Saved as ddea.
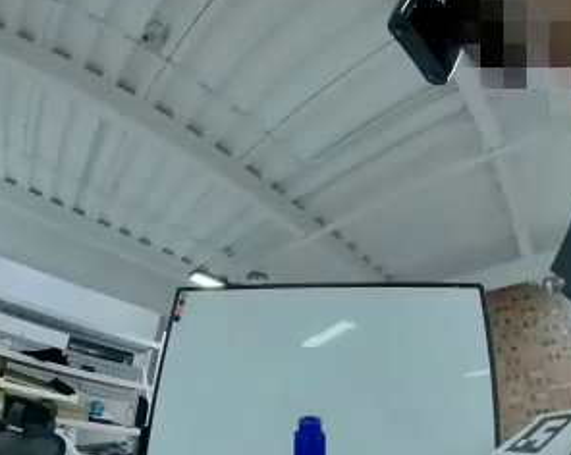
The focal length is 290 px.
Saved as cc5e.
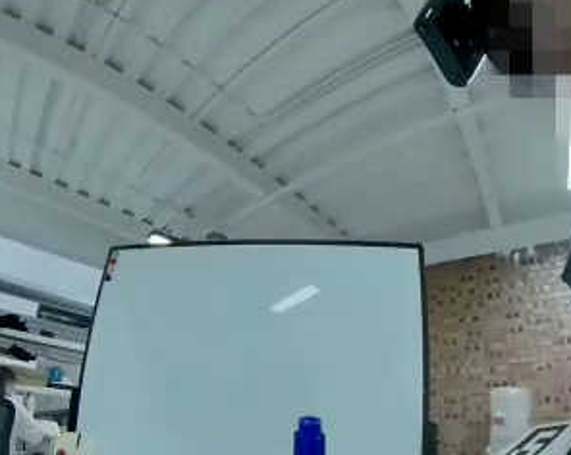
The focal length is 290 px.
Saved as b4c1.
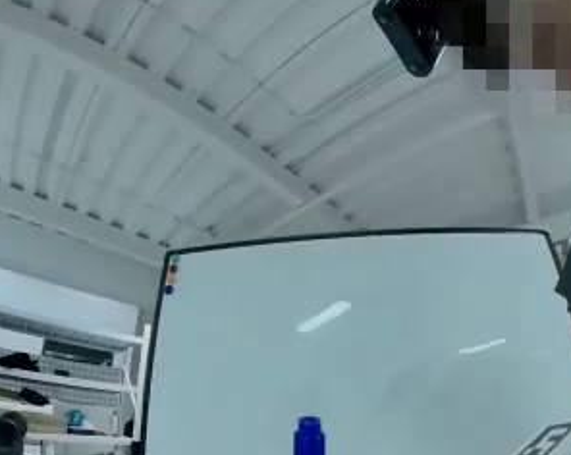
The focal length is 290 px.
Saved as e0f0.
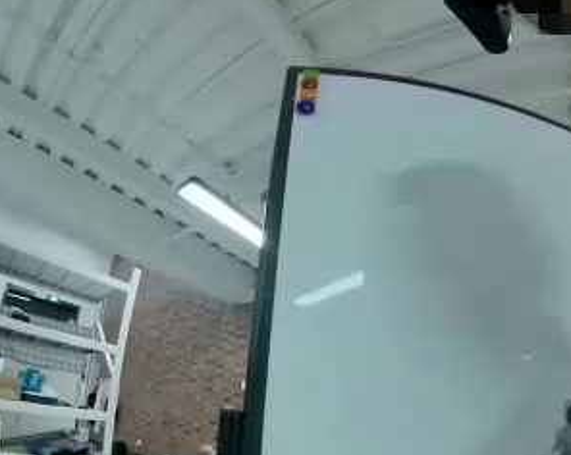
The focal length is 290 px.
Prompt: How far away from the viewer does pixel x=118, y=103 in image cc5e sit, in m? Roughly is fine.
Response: 1.6 m

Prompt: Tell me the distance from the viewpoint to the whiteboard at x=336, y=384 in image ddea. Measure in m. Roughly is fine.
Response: 0.8 m

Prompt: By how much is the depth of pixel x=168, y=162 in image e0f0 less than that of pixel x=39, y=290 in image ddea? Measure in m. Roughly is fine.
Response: 1.5 m

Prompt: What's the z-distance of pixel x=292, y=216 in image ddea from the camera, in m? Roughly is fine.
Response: 2.3 m

